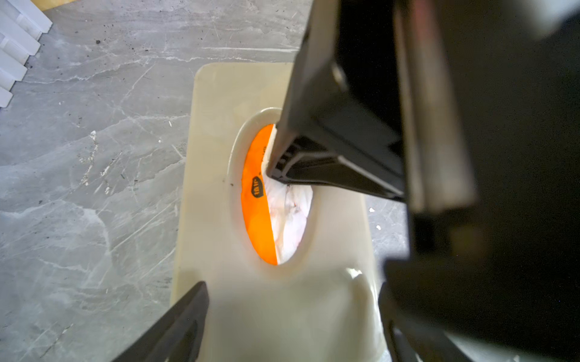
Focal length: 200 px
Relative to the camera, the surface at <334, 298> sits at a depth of 0.10 metres.
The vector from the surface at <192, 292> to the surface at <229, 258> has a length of 0.02 metres.
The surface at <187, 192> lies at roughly 0.11 metres from the camera.
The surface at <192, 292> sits 0.08 metres from the camera.
